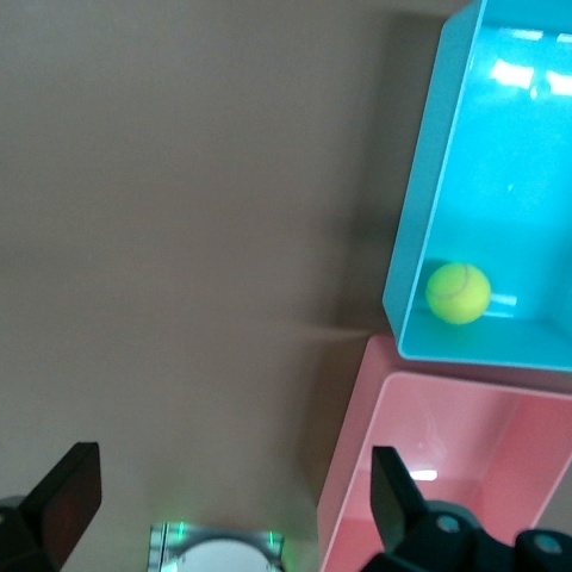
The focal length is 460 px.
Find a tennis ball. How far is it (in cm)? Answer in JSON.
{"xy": [458, 292], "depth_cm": 46.1}
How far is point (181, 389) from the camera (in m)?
0.56
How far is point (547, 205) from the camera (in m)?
0.50
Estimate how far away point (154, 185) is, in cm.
46.7
